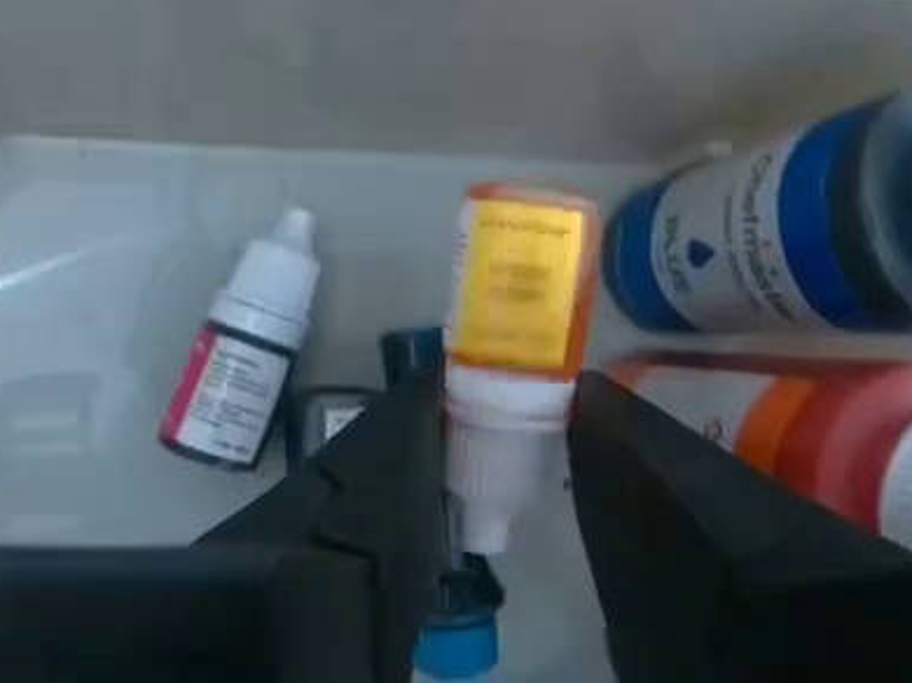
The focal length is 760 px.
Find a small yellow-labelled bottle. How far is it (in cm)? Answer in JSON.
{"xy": [532, 228], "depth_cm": 9.1}
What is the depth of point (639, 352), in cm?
16.2
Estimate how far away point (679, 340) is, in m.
0.161
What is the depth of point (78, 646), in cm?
3.5
